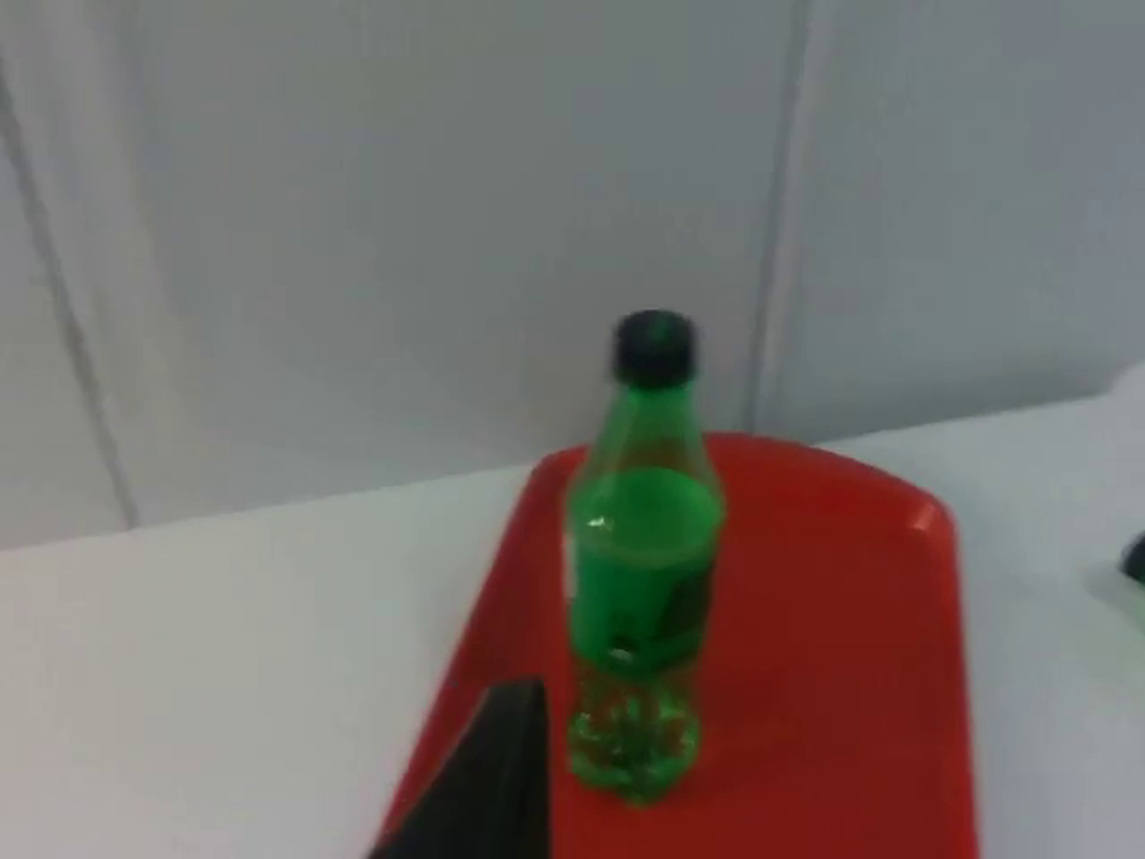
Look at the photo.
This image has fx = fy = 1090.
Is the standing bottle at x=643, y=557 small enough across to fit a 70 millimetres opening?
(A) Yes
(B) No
A
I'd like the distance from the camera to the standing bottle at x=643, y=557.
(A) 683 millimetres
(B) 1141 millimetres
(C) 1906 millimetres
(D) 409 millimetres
D
